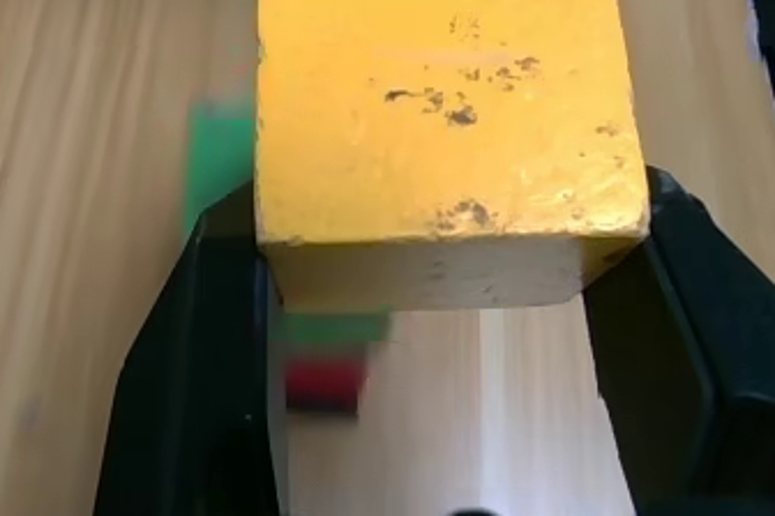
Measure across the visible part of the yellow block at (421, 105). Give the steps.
Actual size: about 4.1 cm
Endpoints: (255, 113), (633, 95)
Apparent size = sqrt((633 - 255)^2 + (113 - 95)^2) = 378 px
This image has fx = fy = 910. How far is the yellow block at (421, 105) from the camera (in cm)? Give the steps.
Distance = focal length * actual size / apparent size = 910 * 4.1 / 378 = 9.9 cm
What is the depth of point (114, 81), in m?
0.275
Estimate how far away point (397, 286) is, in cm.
11.1
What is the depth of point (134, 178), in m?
0.261
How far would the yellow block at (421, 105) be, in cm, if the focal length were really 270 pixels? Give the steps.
Distance = focal length * actual size / apparent size = 270 * 4.1 / 378 = 2.9 cm
